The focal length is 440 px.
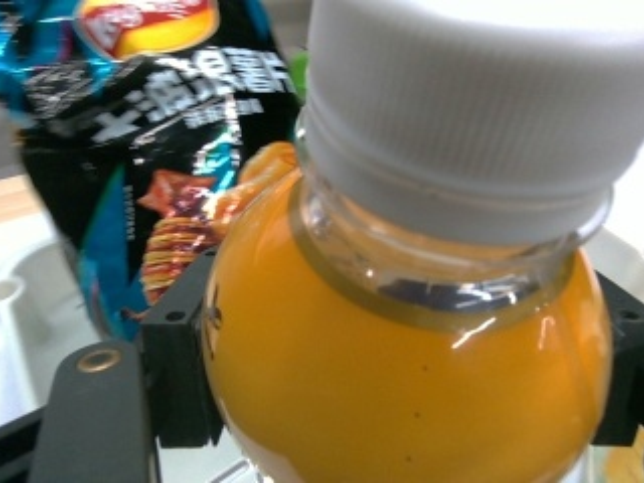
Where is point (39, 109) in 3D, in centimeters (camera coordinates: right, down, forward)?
(-11.3, -5.3, 17.9)

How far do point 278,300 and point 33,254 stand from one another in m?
0.20

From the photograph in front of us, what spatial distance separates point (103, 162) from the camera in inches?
7.03

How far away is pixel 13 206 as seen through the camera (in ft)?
1.02

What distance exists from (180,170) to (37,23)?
9.1cm

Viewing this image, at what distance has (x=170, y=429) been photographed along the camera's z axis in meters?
0.08

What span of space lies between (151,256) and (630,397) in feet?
0.52

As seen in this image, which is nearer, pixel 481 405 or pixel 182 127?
pixel 481 405

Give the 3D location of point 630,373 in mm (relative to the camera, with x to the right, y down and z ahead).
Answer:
(55, 24, 76)

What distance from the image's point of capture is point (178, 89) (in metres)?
0.18

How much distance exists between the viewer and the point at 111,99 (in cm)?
18.0

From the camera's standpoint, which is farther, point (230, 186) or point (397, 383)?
point (230, 186)

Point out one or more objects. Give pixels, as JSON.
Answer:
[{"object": "white cap", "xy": [504, 91]}]

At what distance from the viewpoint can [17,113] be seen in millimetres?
183

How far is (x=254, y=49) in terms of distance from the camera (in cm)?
20.5

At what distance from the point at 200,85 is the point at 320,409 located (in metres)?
0.16

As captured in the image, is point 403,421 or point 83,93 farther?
point 83,93

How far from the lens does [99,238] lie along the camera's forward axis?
177 mm
